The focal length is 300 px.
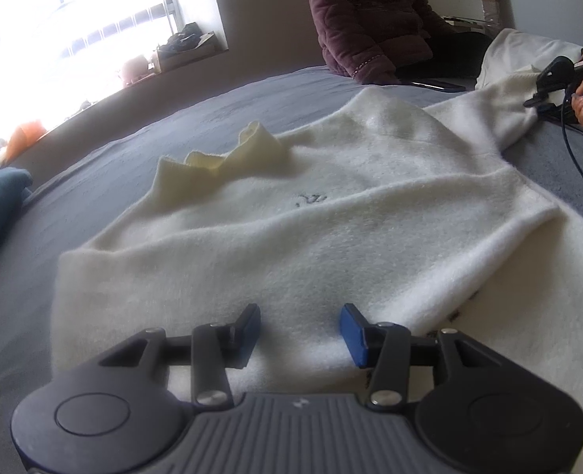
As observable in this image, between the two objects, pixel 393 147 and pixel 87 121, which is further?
pixel 87 121

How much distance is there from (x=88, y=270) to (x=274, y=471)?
252mm

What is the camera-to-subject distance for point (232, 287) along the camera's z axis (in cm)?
17.8

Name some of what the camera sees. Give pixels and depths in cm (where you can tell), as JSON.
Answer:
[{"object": "white pillow", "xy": [534, 49]}, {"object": "teal cloth", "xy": [2, 203]}, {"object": "cream fleece sweater", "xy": [337, 218], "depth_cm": 20.7}, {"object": "maroon padded jacket", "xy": [361, 25], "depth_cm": 60.6}, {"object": "grey bed cover", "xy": [100, 179], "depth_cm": 47.7}, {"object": "black cable", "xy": [582, 171]}]

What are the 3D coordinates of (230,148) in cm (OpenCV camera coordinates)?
(-8.8, -12.8, 40.9)

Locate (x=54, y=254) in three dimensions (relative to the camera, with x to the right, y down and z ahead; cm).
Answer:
(-32.4, 2.1, 30.8)

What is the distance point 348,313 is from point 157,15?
7.207 ft

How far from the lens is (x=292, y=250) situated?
195 millimetres

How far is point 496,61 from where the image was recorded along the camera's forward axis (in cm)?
40.8

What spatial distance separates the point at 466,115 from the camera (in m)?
0.324

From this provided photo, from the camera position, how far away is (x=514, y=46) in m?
0.368

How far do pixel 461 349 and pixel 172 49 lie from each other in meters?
1.741

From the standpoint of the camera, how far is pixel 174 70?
46.52 inches

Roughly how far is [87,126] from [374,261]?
145.0 cm

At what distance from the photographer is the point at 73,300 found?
0.196 m

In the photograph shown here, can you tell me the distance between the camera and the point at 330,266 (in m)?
0.183

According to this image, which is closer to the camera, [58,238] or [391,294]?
[391,294]

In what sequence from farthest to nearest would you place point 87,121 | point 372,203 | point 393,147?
point 87,121 > point 393,147 > point 372,203
